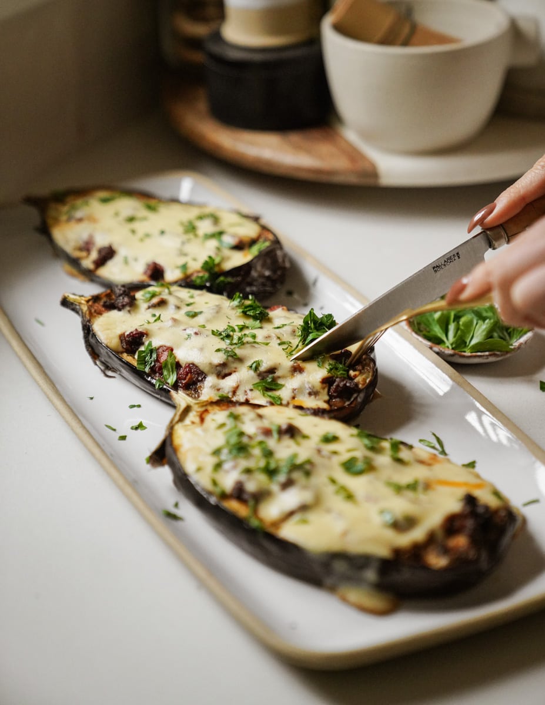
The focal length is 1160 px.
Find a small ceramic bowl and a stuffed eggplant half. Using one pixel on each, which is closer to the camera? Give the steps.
Small ceramic bowl: pixel (471, 356), depth ≈ 70.7 cm
Stuffed eggplant half: pixel (338, 500), depth ≈ 57.0 cm
Compare the depths: 57.0 < 70.7
Closer to the camera: stuffed eggplant half
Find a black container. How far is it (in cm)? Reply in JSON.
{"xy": [266, 85], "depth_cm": 92.2}
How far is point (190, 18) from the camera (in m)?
1.043
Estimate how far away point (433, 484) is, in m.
0.582
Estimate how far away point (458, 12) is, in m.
0.911
